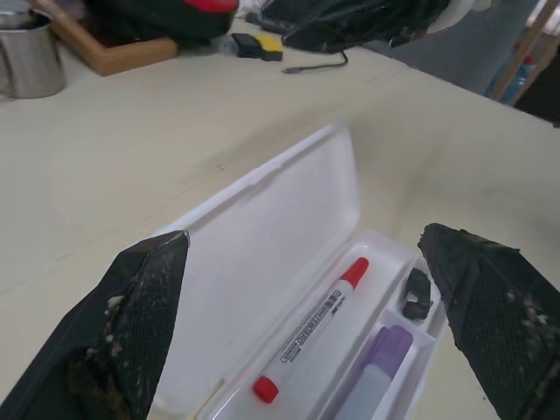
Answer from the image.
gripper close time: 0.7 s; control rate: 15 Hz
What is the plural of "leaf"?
The plural of "leaf" is "leaves".
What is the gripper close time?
The gripper close time is 0.7 s.
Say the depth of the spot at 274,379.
about 201 mm
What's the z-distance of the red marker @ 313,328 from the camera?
about 230 mm
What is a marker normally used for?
It is used for writing or drawing on surfaces such as paper or whiteboards.
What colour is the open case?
White
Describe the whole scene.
An open case holding markers and a small dark object sits on a pale tabletop, between two dark gripper fingers. A metal cup and various other items are farther back on the table.
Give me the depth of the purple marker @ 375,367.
about 203 mm
